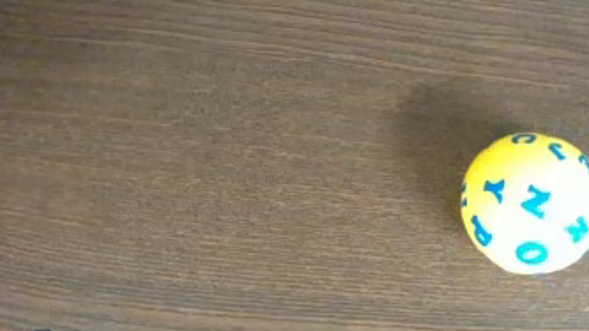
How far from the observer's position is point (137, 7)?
1.126ft

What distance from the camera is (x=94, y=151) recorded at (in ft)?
1.07

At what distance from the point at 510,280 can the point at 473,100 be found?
10.0cm

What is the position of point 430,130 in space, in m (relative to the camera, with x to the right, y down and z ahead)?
(0.076, -0.020, 0.313)

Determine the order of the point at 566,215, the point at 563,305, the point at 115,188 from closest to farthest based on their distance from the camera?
1. the point at 566,215
2. the point at 563,305
3. the point at 115,188

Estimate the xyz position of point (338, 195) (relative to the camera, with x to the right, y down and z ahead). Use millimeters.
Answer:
(24, 16, 309)

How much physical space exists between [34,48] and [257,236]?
17.0 cm

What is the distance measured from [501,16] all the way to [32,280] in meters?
0.30

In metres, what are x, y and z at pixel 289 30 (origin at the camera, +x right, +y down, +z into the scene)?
(-0.002, -0.078, 0.332)

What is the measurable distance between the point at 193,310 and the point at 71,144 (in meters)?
0.12

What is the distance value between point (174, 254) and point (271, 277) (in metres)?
0.05

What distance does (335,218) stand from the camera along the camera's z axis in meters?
0.31

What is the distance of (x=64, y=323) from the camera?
30.7 centimetres

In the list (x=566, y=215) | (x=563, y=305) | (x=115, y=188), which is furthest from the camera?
(x=115, y=188)

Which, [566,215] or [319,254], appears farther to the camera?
[319,254]

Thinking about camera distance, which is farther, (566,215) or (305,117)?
(305,117)

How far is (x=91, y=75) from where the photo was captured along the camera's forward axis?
33.6 cm

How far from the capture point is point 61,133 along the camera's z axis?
1.082 feet

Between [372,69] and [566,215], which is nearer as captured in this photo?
[566,215]

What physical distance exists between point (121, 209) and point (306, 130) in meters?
0.11

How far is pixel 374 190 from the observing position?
1.010 ft

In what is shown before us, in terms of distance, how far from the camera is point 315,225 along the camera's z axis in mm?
307

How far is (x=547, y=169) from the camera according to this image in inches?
9.44
